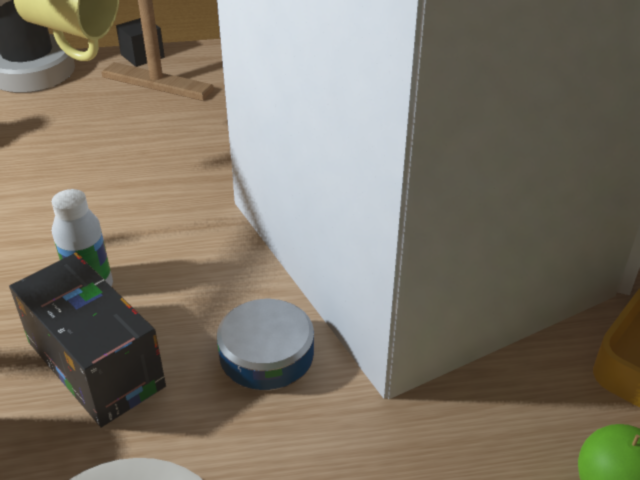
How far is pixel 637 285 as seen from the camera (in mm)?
787

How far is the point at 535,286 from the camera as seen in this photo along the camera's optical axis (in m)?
0.690

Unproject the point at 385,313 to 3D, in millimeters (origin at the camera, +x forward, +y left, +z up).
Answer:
(621, -51, -58)

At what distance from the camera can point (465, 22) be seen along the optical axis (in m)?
0.473

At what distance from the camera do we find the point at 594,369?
699 mm

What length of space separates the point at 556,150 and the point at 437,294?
0.465 ft

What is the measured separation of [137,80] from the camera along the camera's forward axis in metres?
1.080

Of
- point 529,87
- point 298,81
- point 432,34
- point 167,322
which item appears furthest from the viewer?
point 167,322

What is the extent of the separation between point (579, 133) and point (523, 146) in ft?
0.181

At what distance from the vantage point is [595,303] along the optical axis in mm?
764

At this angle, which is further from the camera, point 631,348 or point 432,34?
point 631,348

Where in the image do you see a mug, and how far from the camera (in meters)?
[68,20], 0.794 meters

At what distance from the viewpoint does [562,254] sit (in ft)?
2.235

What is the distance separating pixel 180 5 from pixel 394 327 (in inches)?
102.05

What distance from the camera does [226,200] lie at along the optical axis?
2.926ft

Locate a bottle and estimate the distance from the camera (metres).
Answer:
[79,231], 0.723 metres

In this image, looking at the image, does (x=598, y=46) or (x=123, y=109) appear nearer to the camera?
(x=598, y=46)

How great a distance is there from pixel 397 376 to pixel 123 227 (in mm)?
360

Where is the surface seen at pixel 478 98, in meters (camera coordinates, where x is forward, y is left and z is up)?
(0.516, -0.103, 0.092)
